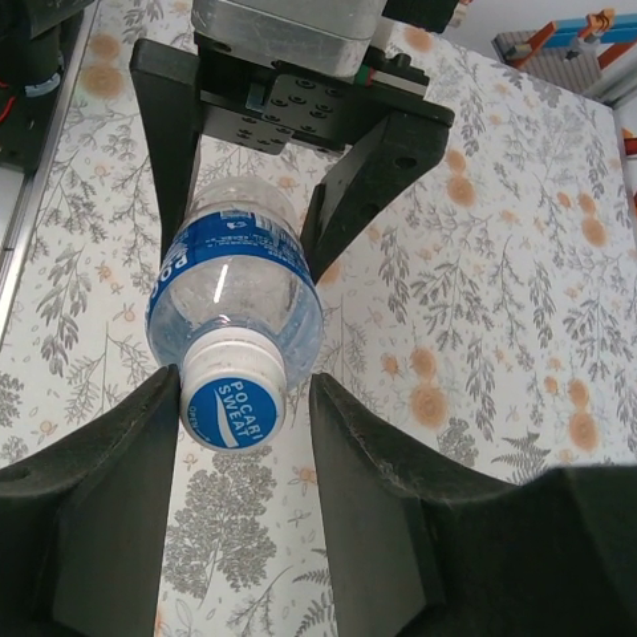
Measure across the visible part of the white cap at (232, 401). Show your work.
Real size ≈ 3.6 cm
Edge pixels: (231, 451), (236, 328)
Size in the image = √((236 - 231)² + (451 - 328)²) = 123 px
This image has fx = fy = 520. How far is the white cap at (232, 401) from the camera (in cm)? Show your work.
Distance = focal length · real size / size in the image = 520 · 3.6 / 123 = 15.2 cm
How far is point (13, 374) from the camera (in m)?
0.388
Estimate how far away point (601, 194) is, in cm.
68.6
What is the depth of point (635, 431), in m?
0.576
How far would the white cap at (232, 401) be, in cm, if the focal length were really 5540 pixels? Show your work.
Distance = focal length · real size / size in the image = 5540 · 3.6 / 123 = 162.1 cm
